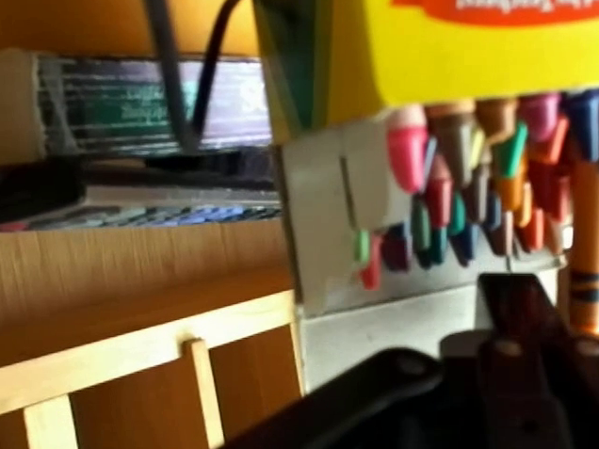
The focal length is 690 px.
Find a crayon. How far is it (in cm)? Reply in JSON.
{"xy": [405, 121], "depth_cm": 10.6}
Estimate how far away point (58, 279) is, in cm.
42.0
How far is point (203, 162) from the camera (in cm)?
22.2
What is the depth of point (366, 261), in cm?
13.8
